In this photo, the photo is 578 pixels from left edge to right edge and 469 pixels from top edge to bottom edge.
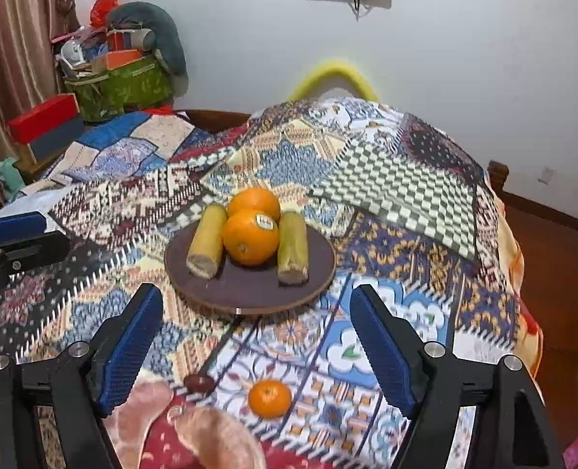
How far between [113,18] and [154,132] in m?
1.062

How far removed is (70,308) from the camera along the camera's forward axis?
0.251m

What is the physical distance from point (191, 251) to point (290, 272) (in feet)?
0.345

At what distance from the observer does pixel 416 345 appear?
80 mm

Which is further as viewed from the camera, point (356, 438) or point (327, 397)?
point (327, 397)

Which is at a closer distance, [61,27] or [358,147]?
[358,147]

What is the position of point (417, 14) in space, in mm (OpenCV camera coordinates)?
(601, -937, 960)

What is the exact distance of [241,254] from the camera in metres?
0.319

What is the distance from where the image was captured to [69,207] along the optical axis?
0.402 m

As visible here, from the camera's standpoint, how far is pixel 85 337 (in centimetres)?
23.7

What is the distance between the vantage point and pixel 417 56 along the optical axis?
109.6 cm

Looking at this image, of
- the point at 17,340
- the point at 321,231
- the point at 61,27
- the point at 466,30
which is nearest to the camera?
the point at 17,340

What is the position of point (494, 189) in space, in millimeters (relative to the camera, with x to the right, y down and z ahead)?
(617, -119, 733)

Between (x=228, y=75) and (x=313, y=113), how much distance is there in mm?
1154

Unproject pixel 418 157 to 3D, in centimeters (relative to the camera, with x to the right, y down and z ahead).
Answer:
(25.6, -14.6, 53.5)

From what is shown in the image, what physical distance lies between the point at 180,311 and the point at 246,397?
0.378ft

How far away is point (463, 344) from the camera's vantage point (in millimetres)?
269

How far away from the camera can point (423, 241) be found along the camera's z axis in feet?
1.263

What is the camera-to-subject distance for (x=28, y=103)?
3.678ft

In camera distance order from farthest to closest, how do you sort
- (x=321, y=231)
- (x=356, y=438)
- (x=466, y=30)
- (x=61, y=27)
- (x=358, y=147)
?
(x=61, y=27) > (x=466, y=30) > (x=358, y=147) > (x=321, y=231) > (x=356, y=438)

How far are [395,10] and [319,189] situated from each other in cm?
113.7

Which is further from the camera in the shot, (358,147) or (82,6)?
(82,6)

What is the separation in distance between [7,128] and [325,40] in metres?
1.848
